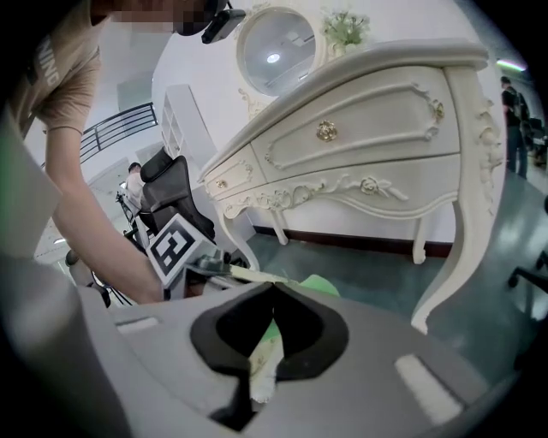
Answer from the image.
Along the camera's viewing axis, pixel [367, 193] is 7.3 in out.
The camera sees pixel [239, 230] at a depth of 56.1 in.
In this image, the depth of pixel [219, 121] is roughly 35.5 in.
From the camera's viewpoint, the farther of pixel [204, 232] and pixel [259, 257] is pixel [259, 257].
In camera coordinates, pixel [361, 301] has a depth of 19.2 in.
